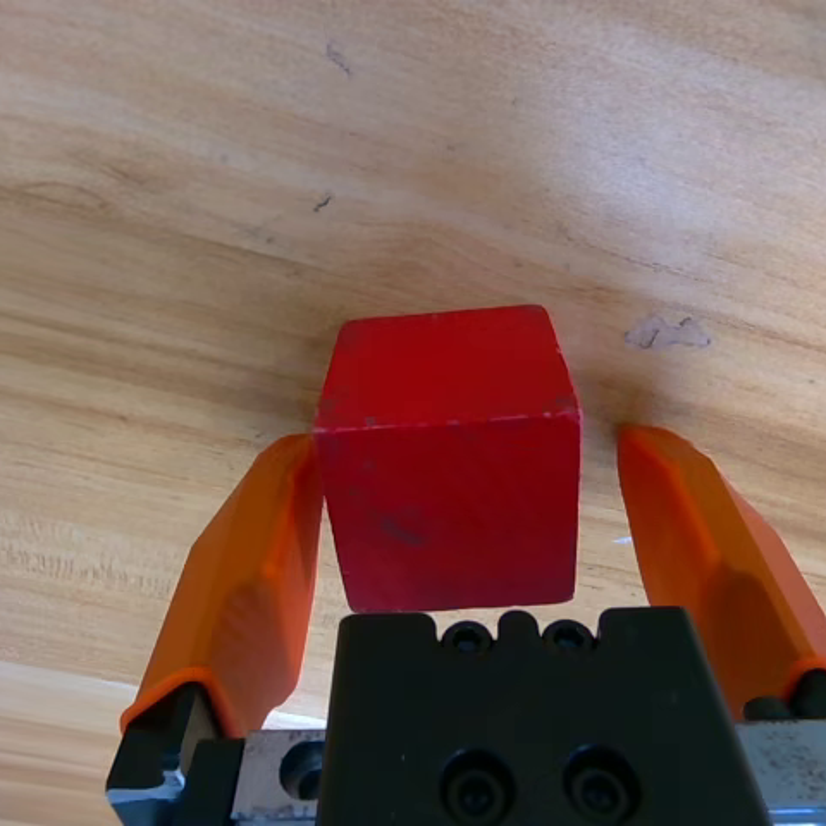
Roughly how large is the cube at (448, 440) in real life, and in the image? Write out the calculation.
True size ≈ 5.5 cm
Endpoints: (442, 313), (458, 609)
Size in the image = √((458 - 442)² + (609 - 313)²) = 296 px
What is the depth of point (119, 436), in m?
0.150
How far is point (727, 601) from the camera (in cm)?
10.0
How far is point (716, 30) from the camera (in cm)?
10.6
